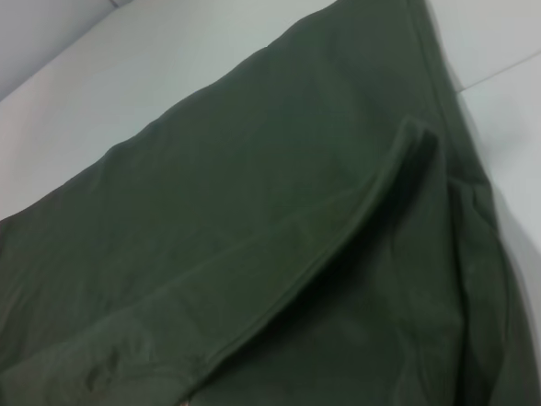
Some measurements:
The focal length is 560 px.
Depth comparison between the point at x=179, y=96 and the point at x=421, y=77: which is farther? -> the point at x=179, y=96
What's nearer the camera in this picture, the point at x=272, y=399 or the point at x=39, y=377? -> the point at x=272, y=399
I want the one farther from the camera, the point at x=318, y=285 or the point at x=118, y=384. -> the point at x=118, y=384
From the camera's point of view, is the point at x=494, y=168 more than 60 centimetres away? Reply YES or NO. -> NO
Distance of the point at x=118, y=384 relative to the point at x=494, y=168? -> 25.6 centimetres
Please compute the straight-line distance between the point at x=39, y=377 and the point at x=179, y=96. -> 30.1 centimetres
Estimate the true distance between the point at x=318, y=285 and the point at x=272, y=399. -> 6.2 centimetres
